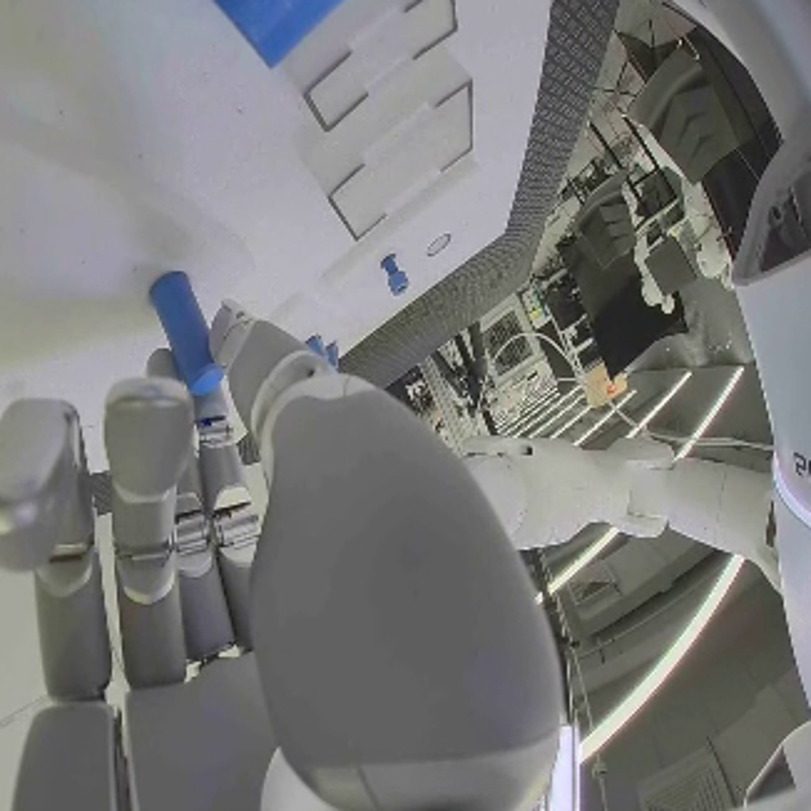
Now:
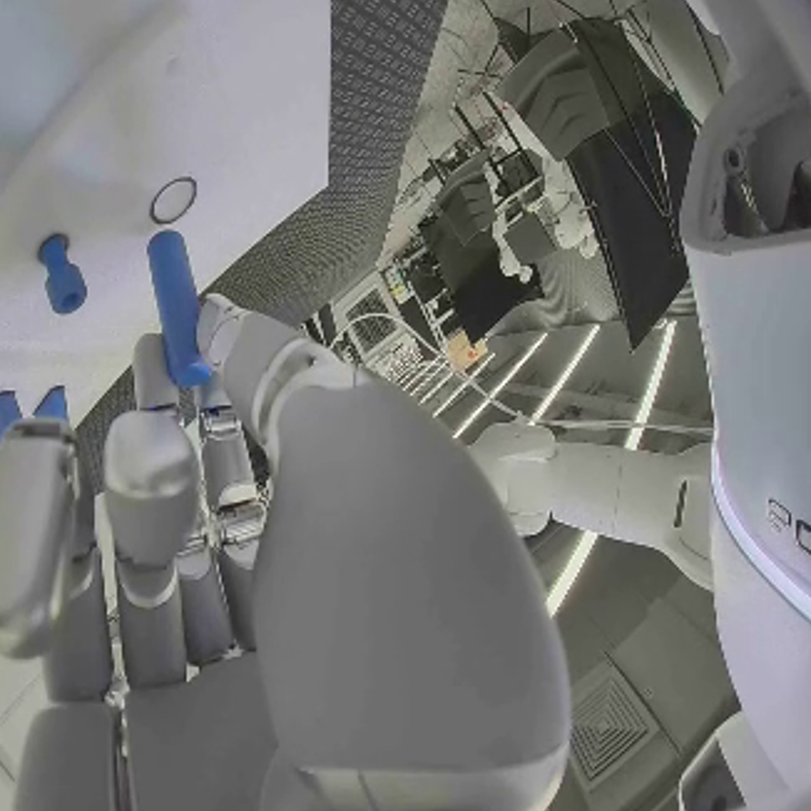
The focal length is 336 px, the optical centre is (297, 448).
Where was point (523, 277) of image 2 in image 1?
[665, 307]
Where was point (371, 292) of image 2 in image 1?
[508, 314]
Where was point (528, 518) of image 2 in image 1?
[648, 521]
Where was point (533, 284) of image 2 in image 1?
[677, 316]
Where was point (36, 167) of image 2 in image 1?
[396, 218]
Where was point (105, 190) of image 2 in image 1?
[412, 233]
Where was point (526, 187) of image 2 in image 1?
[665, 209]
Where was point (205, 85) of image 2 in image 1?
[463, 187]
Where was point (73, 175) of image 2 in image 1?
[405, 224]
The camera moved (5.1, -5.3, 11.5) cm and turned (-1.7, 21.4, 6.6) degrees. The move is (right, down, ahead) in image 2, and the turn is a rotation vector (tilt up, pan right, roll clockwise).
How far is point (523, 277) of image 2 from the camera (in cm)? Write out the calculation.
Same point in image 1: (665, 307)
Lens distortion: too large to triangulate
Estimated depth ≈ 253.3 cm
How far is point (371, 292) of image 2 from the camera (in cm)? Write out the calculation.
Same point in image 1: (508, 314)
Lens distortion: too large to triangulate
Estimated depth ≈ 235.1 cm
